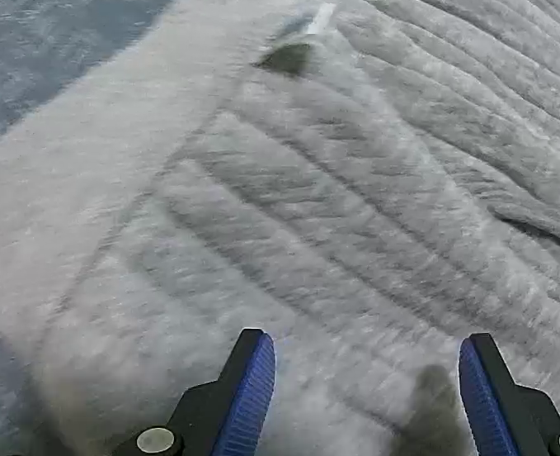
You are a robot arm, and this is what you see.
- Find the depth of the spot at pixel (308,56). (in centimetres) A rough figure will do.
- 13 centimetres
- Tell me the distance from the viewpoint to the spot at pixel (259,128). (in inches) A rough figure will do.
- 5 inches
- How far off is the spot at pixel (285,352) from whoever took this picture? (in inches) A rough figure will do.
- 5 inches
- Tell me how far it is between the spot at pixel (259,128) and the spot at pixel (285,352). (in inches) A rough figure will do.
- 2 inches
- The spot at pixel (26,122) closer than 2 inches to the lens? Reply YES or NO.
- NO
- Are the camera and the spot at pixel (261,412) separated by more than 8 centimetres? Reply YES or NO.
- YES
